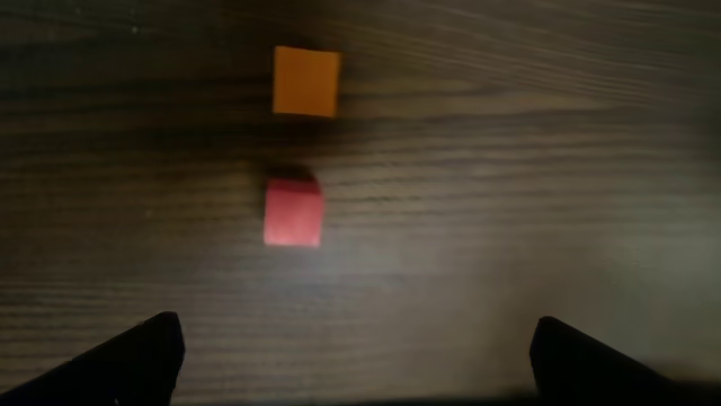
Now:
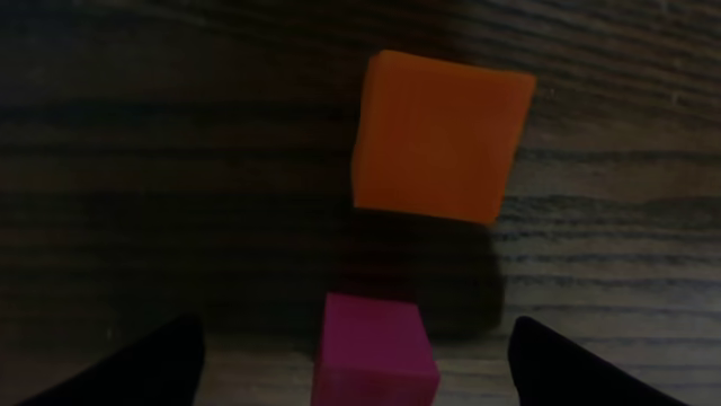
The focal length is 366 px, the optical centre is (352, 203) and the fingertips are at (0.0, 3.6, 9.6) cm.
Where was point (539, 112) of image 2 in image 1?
[361, 74]
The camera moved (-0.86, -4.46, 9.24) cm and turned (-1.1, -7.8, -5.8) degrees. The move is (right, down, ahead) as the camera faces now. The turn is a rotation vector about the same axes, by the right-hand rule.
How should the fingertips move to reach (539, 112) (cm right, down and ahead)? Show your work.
Same point in image 1: (361, 74)
Lens distortion: small
Without the rotation = (361, 74) rotated by (1.1, 7.8, 5.8) degrees = (425, 68)
Shift in x = 425 − 539 = -114 px
Pixels from centre = 425 − 352 = 73 px
Depth = (focal length × move right − pixels from centre × move ahead) ÷ shift = (366 × (-0.86) − 73 × 9.24) ÷ (-114) = (-314.76 − 674.52) ÷ (-114) = -989.28 ÷ (-114) = 8.7 cm
Right of the camera = (x − centre x) × depth ÷ focal length = (539 − 352) × 8.7 ÷ 366 = 4.4 cm
Down from the camera = (y − centre y) × depth ÷ focal length = (112 − 203) × 8.7 ÷ 366 = -2.2 cm
From the fingertips = (right, down, depth) − fingertips = (4.4, -2.2, 8.7) − (0.0, 3.6, 9.6) = (4.4, -5.8, -0.9) cm
Between the fingers? no
